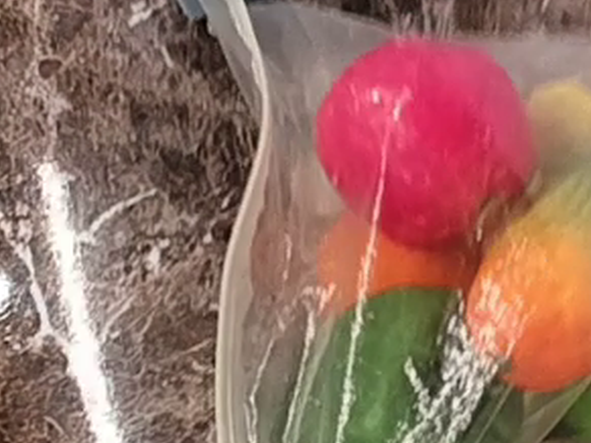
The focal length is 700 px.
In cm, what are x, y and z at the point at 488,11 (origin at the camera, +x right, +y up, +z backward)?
(11.0, 12.3, -38.2)

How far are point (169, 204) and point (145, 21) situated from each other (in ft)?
0.425

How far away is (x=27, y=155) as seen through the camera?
39.8 cm

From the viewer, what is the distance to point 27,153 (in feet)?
1.308

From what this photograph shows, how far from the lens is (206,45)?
1.326 ft

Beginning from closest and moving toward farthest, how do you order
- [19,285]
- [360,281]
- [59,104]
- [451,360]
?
[451,360]
[360,281]
[19,285]
[59,104]

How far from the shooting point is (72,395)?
34.0 centimetres

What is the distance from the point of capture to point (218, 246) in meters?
0.355

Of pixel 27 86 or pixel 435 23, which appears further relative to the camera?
pixel 27 86

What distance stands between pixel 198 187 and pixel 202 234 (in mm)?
27

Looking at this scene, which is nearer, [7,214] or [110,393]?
[110,393]

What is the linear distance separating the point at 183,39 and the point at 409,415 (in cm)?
28.5

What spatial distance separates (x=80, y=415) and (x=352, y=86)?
21.9 centimetres

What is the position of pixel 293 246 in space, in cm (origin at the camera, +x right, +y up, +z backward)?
(-0.1, -0.9, -23.9)

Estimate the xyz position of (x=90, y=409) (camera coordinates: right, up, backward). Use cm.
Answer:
(-10.5, -9.4, -33.5)

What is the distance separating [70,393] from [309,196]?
0.598 ft

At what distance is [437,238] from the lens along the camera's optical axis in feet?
0.707

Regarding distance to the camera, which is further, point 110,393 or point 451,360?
point 110,393

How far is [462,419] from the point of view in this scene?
201 millimetres

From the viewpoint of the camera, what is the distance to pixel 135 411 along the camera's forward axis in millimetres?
331

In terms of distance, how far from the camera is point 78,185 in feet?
1.258

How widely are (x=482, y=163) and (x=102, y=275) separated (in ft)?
0.738

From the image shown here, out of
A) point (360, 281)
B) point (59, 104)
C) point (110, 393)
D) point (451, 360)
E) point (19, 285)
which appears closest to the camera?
point (451, 360)
